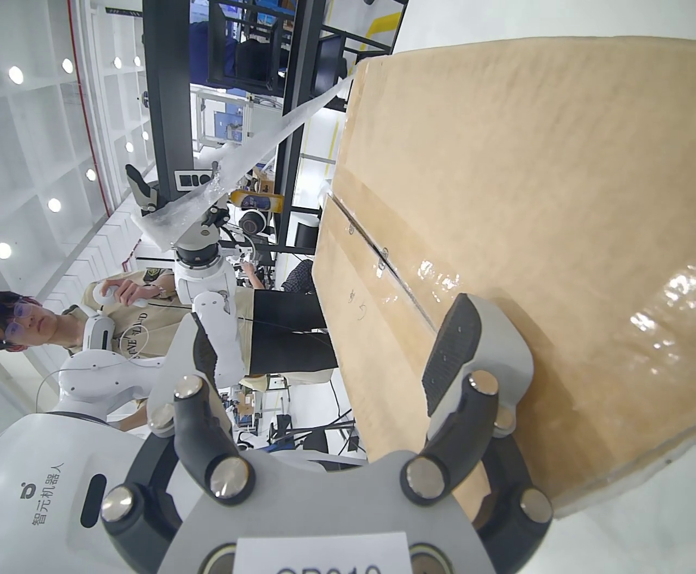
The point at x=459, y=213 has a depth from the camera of 5 inches.
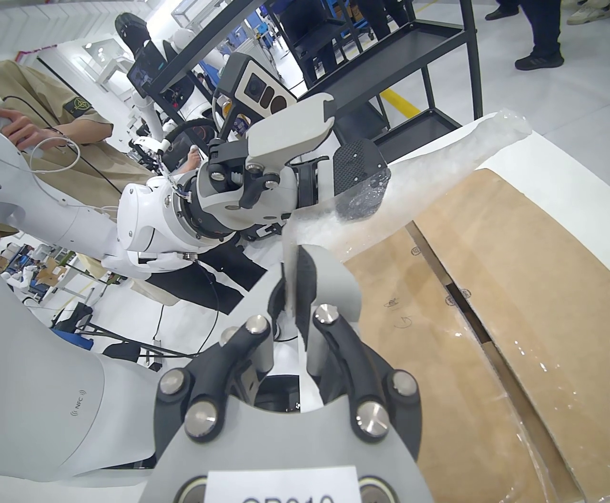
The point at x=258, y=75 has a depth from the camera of 7 inches.
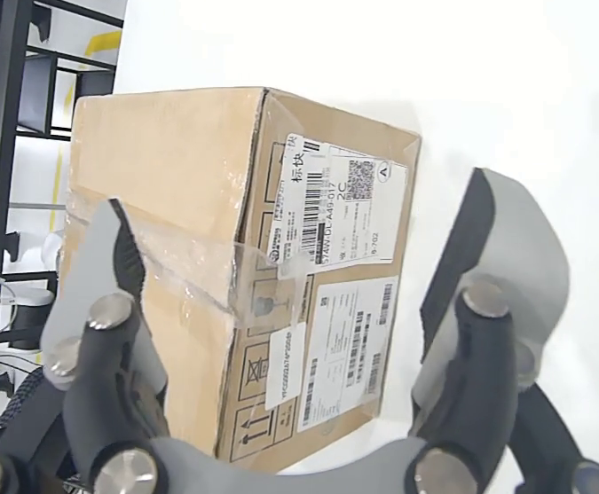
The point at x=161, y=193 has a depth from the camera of 11 inches.
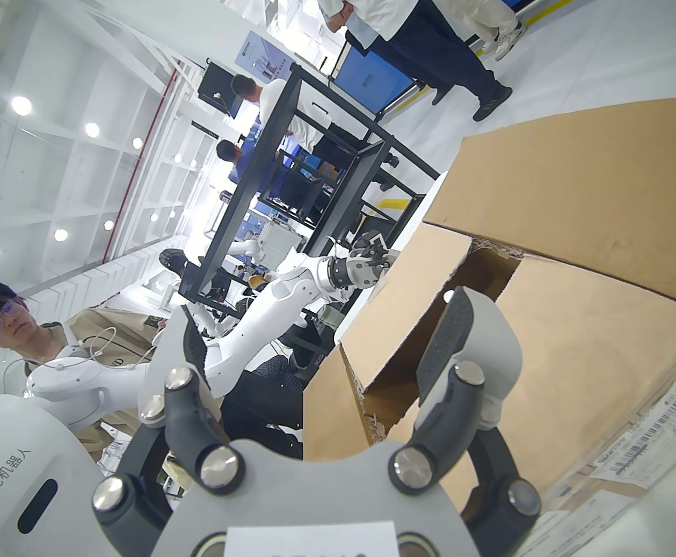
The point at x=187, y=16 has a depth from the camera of 114 inches.
